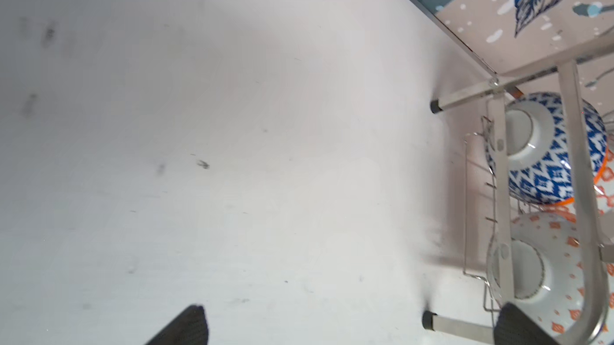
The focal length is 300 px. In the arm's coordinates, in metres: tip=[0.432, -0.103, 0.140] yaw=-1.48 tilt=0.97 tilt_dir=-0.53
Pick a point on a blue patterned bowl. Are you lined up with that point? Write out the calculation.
Blue patterned bowl: at (537, 141)
Going straight down, the gripper lands at: (215, 278)
Gap right in the image ≈ 0.242 m
Gap up in the image ≈ 0.103 m
Image right, in the arm's axes = (cos(yaw), sin(yaw)) = (cos(-1.48), sin(-1.48)) = (0.091, -0.996)
Image up, in the arm's axes = (-sin(yaw), cos(yaw)) = (0.996, 0.091)
Move = gap right × image right + gap up × image up = 0.242 × (0.091, -0.996) + 0.103 × (0.996, 0.091) = (0.125, -0.232) m
Goal = tip + move = (0.432, -0.103) + (0.125, -0.232) = (0.557, -0.335) m
Distance to move = √(0.125² + (-0.232)²) = 0.264 m
Lined up (within 0.02 m)? 0.264 ≥ 0.02, so no
